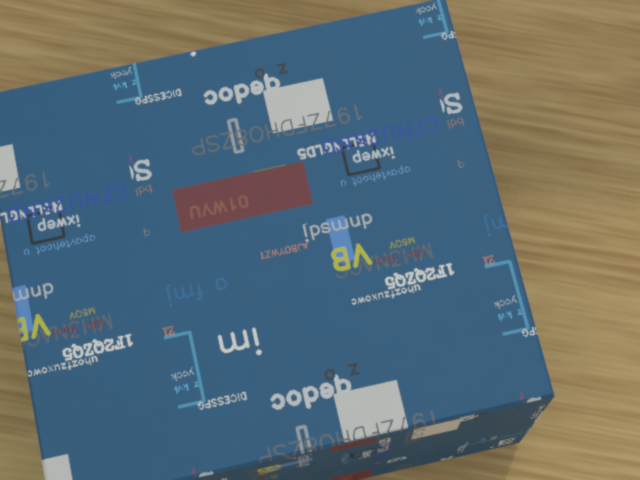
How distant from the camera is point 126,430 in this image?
38.2cm

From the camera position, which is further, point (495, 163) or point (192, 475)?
point (495, 163)

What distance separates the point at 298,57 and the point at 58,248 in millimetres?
83

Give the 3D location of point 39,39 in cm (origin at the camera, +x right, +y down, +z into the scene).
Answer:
(-9.2, -6.6, 49.7)

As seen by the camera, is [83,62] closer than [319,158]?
No

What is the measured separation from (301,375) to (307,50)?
9.0 centimetres

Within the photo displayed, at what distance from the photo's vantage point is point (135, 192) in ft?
1.313

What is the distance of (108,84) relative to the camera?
409mm

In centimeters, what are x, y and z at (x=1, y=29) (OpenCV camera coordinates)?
(-10.5, -6.9, 49.9)

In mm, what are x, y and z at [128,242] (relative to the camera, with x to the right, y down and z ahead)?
(-50, 1, 396)

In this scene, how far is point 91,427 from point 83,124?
82 mm

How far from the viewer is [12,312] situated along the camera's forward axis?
0.471 metres

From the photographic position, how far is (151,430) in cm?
38.2

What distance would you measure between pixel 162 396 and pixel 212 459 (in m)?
0.021

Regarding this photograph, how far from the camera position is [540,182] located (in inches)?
18.98

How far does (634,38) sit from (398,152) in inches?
5.17

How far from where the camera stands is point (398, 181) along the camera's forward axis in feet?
1.315

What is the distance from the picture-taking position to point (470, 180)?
15.77 inches

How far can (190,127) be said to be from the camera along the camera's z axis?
0.405m
